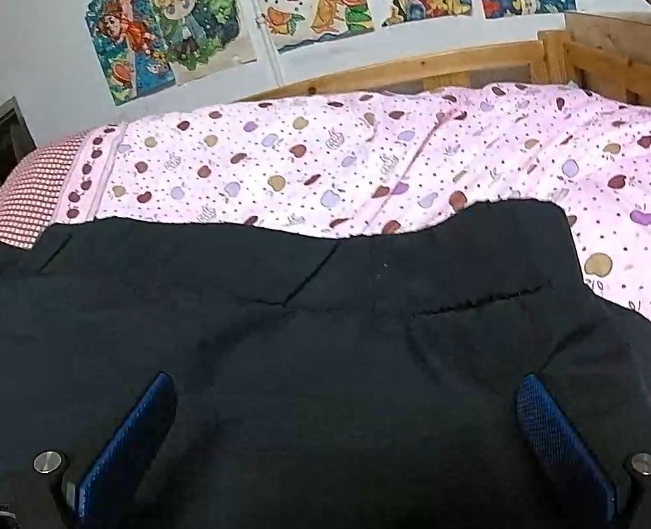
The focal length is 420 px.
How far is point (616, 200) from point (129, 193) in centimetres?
47.5

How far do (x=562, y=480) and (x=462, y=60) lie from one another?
0.962 meters

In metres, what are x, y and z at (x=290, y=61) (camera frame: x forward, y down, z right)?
(0.951, -0.503, -0.090)

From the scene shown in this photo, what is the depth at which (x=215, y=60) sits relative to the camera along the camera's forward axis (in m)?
0.970

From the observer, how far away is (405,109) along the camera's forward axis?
436 millimetres

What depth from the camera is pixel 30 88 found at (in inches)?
42.74

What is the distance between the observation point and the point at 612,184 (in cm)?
25.8

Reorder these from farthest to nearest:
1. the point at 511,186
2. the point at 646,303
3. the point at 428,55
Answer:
the point at 428,55 > the point at 511,186 > the point at 646,303

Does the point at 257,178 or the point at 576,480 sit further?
the point at 257,178

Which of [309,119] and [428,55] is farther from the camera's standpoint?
[428,55]

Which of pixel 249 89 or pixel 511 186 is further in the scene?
pixel 249 89

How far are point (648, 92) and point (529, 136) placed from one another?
0.354 metres

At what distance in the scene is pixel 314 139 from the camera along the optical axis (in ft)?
1.430

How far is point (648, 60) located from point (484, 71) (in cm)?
44.1

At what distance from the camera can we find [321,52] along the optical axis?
36.49 inches

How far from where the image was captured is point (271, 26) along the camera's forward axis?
2.969 feet

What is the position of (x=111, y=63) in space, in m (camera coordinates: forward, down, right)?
(1.009, -0.587, -0.638)

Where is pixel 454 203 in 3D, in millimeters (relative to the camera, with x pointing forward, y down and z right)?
(328, -50, 105)

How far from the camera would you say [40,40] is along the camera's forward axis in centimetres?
97.8

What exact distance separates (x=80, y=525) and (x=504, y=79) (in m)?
1.040

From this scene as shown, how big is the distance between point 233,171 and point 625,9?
1.053m

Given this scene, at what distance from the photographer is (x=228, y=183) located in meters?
0.424

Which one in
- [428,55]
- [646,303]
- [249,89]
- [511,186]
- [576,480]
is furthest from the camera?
[249,89]
